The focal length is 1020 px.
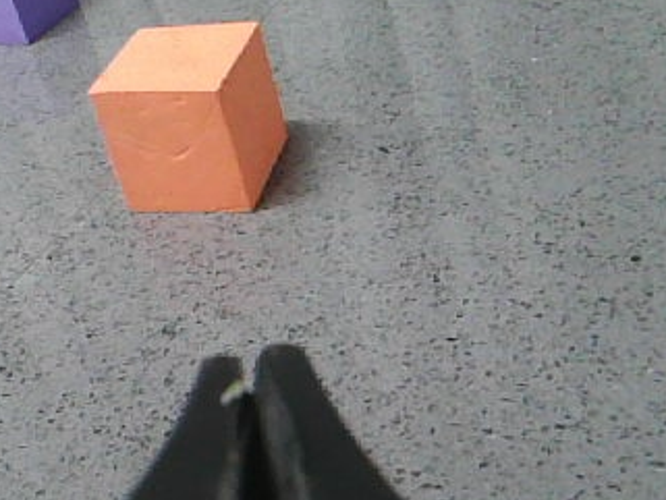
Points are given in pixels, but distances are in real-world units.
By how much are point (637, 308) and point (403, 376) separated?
0.265 feet

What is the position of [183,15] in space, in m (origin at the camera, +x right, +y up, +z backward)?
(-0.091, 0.144, -0.613)

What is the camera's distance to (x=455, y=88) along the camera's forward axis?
48.8 cm

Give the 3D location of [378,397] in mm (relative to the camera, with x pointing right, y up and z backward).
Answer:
(14, -47, -338)

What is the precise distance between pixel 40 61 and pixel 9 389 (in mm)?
283

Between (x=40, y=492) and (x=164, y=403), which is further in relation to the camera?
(x=164, y=403)

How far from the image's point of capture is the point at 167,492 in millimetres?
85

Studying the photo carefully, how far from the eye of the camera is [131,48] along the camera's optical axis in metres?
0.441

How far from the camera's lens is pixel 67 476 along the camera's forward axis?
33.5cm

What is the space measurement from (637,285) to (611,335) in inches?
1.04

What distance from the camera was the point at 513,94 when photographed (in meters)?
0.473

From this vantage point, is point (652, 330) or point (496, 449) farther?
point (652, 330)

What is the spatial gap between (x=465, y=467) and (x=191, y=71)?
19.6 cm

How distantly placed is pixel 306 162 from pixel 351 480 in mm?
375

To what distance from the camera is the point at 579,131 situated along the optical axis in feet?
1.441

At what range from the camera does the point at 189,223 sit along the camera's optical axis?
0.436 m

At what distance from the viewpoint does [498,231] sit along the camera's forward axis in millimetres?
395

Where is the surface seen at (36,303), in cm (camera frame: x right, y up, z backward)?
(-12.0, -2.2, -40.9)

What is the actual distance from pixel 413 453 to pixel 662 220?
5.38 inches

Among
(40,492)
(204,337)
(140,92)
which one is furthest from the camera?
(140,92)

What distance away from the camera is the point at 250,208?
43.3cm

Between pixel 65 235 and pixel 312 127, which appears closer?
pixel 65 235

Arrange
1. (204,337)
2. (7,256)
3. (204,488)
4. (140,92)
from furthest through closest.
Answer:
(7,256), (140,92), (204,337), (204,488)
